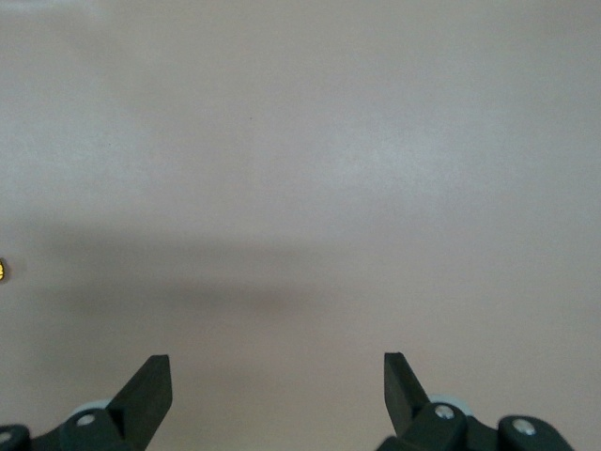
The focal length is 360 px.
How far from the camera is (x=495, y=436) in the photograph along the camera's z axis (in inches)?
3.96

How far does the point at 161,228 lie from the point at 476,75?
564 mm

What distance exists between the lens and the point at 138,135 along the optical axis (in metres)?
0.61

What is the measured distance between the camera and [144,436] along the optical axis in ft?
0.40

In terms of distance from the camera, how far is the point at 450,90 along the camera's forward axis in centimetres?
55.8

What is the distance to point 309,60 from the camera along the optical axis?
0.57 meters

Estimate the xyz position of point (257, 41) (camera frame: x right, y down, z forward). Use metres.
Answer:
(-0.072, -0.295, 0.575)

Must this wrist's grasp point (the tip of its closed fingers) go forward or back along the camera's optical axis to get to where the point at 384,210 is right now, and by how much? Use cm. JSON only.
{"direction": "forward", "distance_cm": 42.2}

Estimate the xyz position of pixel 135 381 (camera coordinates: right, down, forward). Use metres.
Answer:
(-0.058, 0.053, 0.125)

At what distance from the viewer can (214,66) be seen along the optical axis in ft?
1.92

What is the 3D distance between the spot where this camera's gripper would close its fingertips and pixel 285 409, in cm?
53.5

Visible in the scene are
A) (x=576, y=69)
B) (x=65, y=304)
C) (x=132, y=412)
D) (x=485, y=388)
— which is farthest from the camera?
(x=65, y=304)

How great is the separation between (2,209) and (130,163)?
0.25 meters

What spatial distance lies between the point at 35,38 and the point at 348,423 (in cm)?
84.2

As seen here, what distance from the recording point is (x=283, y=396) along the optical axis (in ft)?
2.06

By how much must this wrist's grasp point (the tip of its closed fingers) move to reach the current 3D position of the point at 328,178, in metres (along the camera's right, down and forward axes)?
(0.052, -0.139, 0.424)

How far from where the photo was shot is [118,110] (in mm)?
605

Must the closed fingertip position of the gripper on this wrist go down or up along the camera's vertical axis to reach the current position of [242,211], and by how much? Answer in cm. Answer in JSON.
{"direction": "up", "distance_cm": 8.5}

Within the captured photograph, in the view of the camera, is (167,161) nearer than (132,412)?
No

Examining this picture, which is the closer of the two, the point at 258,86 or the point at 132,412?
the point at 132,412

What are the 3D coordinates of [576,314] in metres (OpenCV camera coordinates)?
(0.437, 0.140, 0.576)

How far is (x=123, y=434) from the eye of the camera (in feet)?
0.38

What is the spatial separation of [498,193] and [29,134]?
787mm

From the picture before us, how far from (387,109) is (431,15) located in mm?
154

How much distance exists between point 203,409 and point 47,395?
0.29 m

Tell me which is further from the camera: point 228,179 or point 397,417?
point 228,179

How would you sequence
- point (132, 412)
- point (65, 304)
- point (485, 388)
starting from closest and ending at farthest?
point (132, 412) < point (485, 388) < point (65, 304)
